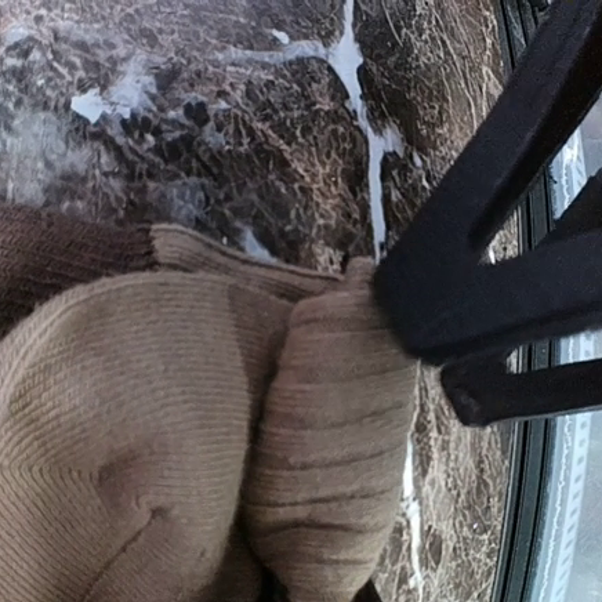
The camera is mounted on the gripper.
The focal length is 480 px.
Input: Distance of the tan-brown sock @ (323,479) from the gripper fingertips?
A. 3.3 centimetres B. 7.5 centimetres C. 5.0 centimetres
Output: A
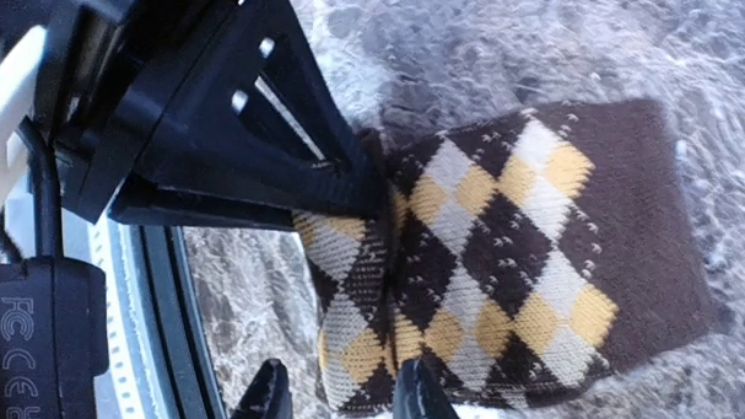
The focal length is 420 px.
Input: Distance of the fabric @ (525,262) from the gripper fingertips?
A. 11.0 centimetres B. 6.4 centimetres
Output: B
